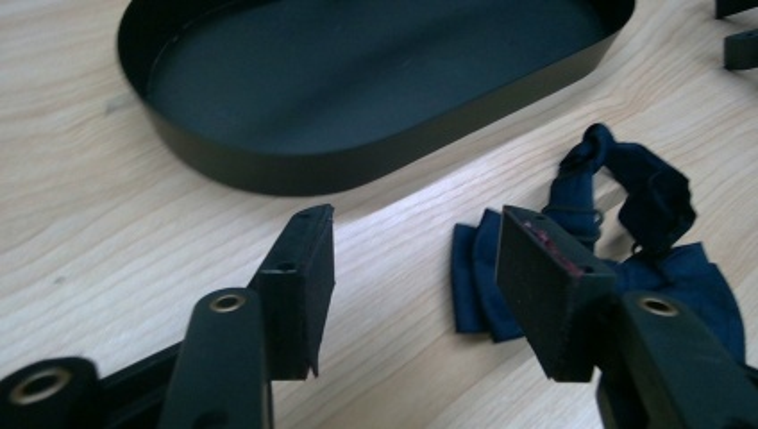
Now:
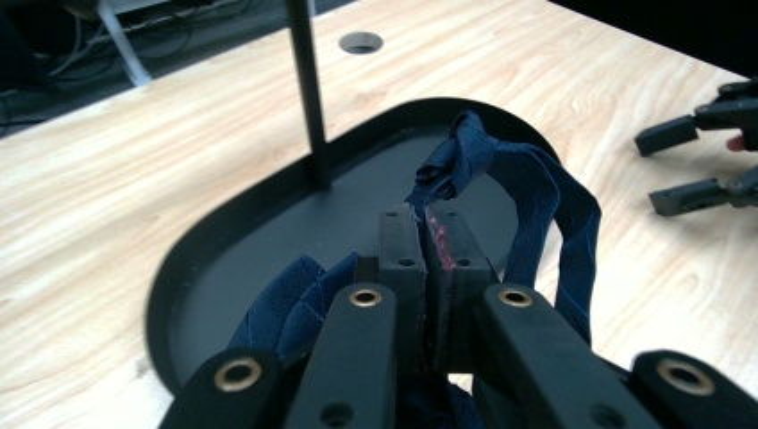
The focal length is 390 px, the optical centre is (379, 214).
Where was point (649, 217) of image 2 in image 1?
[717, 72]
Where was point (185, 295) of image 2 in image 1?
[172, 48]
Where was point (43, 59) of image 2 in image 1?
out of view
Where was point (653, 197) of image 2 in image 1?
[729, 42]
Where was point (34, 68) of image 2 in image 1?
out of view
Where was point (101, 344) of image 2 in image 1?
[65, 77]
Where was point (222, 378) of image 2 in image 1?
on the gripper
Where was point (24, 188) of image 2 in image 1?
out of view
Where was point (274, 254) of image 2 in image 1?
[283, 30]
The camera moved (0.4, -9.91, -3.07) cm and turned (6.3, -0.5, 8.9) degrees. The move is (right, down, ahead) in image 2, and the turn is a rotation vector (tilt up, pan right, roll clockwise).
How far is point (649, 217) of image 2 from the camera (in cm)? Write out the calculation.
Match in image 1: (717, 72)
Lens distortion: small
Without the rotation = (717, 72) rotated by (-6.3, 0.5, -8.9) degrees = (687, 69)
Disparity in y = 69 - 217 = -148 px
Pixels from centre = 69 - 214 = -145 px
Depth = (focal length * move down - pixels from centre * move ahead) / disparity = (390 * (-9.91) - (-145) * (-3.07)) / (-148) = (-3864.9 - 445.15) / (-148) = -4310.05 / (-148) = 29.1 cm
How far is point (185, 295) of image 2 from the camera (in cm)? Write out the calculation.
Match in image 1: (172, 48)
Lens distortion: small
Without the rotation = (172, 48) rotated by (-6.3, 0.5, -8.9) degrees = (164, 129)
Disparity in y = 129 - 295 = -166 px
Pixels from centre = 129 - 214 = -85 px
Depth = (focal length * move down - pixels from centre * move ahead) / disparity = (390 * (-9.91) - (-85) * (-3.07)) / (-166) = (-3864.9 - 260.95) / (-166) = -4125.85 / (-166) = 24.9 cm
